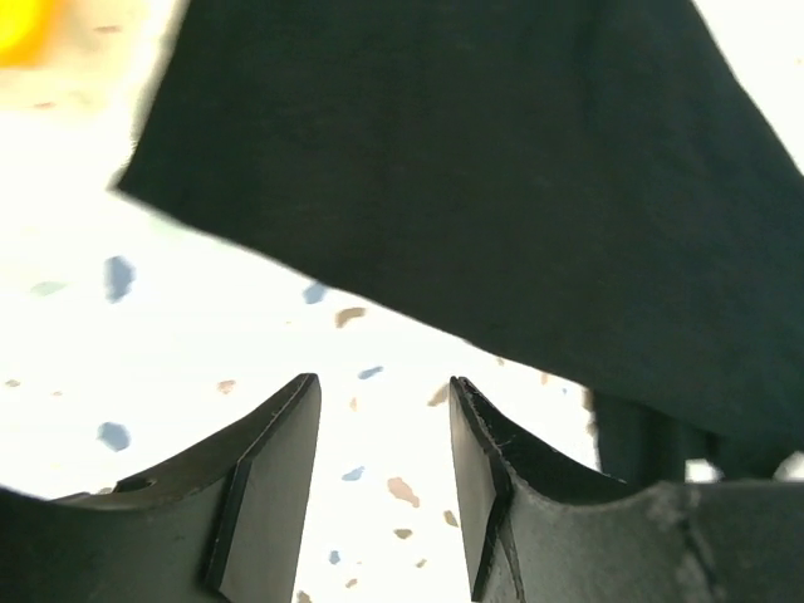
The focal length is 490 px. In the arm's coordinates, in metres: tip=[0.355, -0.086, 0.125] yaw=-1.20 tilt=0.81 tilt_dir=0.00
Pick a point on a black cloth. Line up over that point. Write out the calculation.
Black cloth: at (548, 179)
Spot straight below the gripper: (312, 332)
Offset right in the picture ≈ 0.143 m
Offset up in the picture ≈ 0.087 m
Picture right, in the arm's axes = (cos(yaw), sin(yaw)) = (cos(-1.20), sin(-1.20)) = (0.362, -0.932)
Picture up, in the arm's axes = (-sin(yaw), cos(yaw)) = (0.932, 0.362)
Move = offset right × picture right + offset up × picture up = 0.143 × (0.362, -0.932) + 0.087 × (0.932, 0.362) = (0.133, -0.102) m
Target = tip + move = (0.355, -0.086) + (0.133, -0.102) = (0.488, -0.188) m
Distance to move = √(0.133² + (-0.102)²) = 0.168 m
Lined up before moving (within 0.02 m)? 0.168 ≥ 0.02, so no
